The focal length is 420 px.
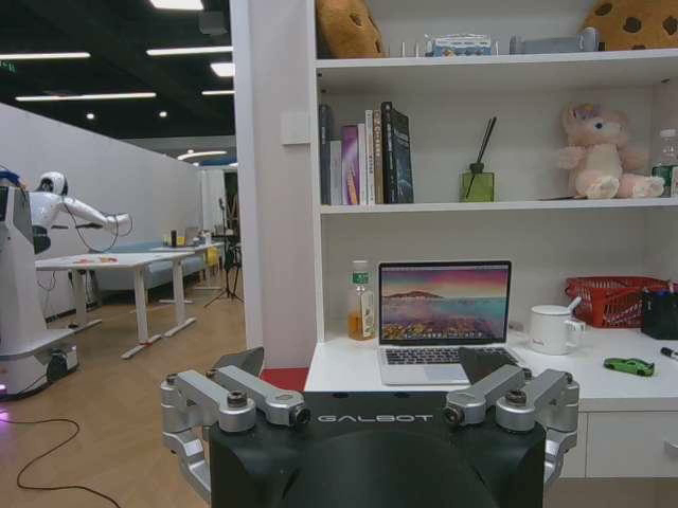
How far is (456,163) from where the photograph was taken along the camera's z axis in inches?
48.69

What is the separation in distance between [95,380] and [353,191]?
2.627m

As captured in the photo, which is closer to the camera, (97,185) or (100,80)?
(97,185)

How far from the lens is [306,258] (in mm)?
1284

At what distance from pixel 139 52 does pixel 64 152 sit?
2507mm

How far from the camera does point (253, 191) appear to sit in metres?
1.266

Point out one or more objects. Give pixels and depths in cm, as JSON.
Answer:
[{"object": "silver laptop", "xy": [444, 323], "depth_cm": 97.2}]

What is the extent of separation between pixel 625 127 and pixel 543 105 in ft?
0.733

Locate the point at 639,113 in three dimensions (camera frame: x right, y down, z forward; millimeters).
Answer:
(870, -428, 1204)

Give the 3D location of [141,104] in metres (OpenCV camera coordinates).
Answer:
(-2.762, -2.172, 5.747)

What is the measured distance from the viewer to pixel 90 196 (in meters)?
4.469

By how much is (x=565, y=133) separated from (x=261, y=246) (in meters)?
0.967

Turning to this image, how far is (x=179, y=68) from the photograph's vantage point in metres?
6.719

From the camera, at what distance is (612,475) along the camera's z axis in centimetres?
55.8

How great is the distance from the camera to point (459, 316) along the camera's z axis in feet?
3.174

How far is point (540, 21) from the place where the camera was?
1.180 meters

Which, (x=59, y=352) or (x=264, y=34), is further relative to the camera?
(x=59, y=352)

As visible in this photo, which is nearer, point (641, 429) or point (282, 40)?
point (641, 429)
